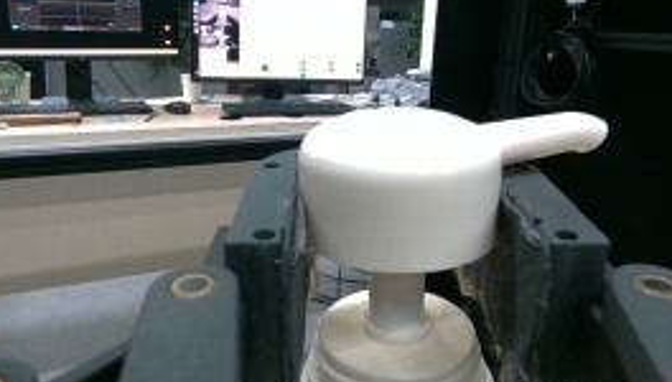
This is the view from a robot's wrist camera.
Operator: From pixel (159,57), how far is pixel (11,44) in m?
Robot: ~0.4 m
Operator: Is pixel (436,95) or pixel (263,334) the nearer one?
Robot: pixel (263,334)
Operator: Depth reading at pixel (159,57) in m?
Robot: ~1.8 m
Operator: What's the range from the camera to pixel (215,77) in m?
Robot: ~1.8 m
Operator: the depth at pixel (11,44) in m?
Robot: ~1.6 m
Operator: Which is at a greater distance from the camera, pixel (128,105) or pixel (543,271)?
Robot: pixel (128,105)
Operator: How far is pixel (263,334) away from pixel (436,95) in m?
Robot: ~1.3 m
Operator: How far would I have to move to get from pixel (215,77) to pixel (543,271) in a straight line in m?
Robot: ~1.8 m
